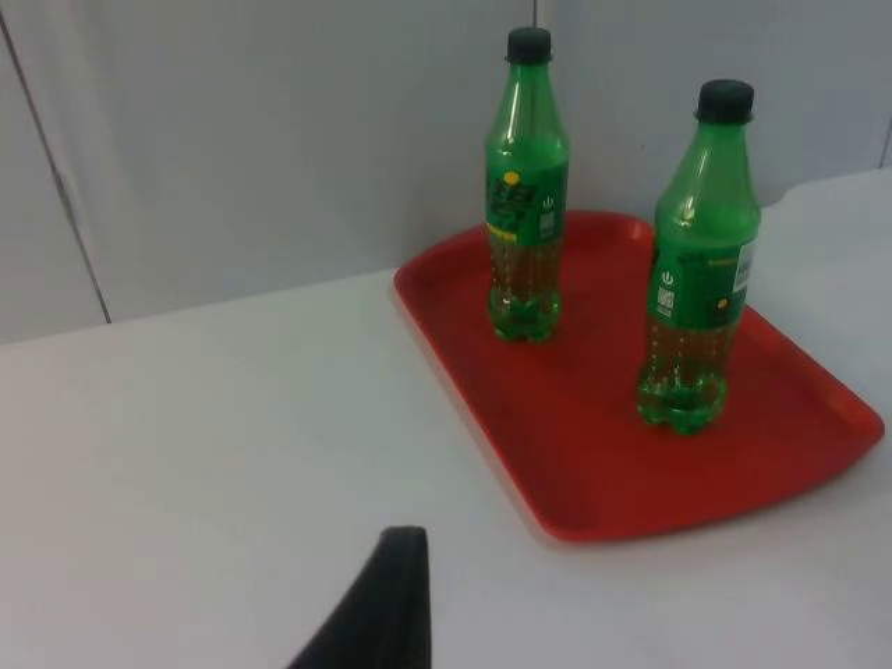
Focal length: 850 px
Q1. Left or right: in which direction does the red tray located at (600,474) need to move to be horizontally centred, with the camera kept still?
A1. Left

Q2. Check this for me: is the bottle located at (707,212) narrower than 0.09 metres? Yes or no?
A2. Yes

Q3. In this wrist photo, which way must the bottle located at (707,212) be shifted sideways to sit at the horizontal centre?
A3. Left

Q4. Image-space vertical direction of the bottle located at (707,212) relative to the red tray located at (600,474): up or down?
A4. Up

